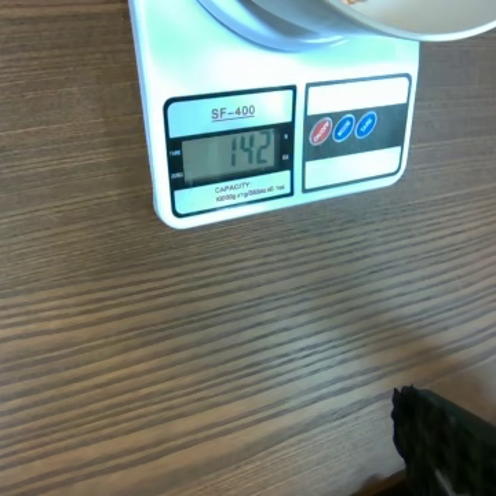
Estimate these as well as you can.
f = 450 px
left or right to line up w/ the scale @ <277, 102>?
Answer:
right
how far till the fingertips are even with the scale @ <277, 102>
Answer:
15 cm
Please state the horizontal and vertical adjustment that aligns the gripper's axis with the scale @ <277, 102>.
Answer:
4 cm to the right, 4 cm up
